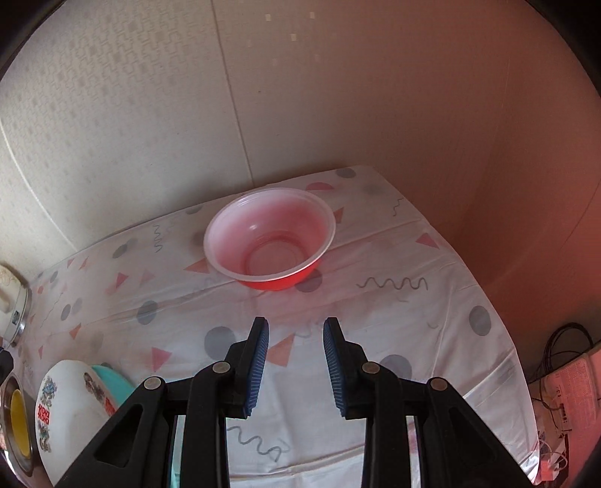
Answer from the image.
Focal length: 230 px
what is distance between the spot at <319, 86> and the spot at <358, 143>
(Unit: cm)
Straight line: 13.5cm.
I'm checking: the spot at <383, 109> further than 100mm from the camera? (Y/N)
Y
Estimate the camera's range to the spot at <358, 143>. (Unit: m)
Looks like 0.372m.
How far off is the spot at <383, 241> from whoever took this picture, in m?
It's roughly 0.235m from the lens.
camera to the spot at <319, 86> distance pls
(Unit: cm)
Somewhere near 27.4cm.
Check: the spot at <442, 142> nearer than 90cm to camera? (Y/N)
Y
